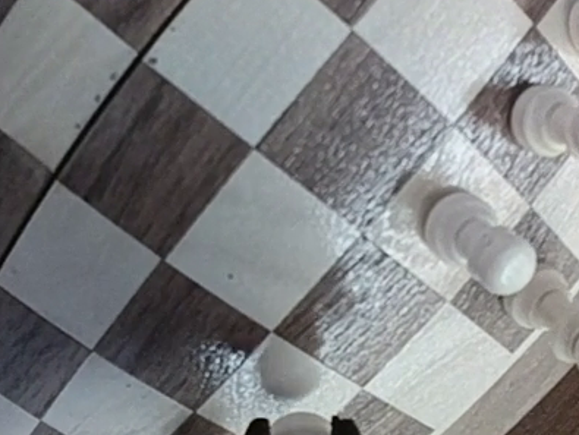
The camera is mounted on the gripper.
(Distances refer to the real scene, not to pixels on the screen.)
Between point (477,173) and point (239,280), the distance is 0.057 metres.
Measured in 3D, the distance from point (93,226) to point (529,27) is 0.104 metres.
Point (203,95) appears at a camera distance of 0.093 metres.
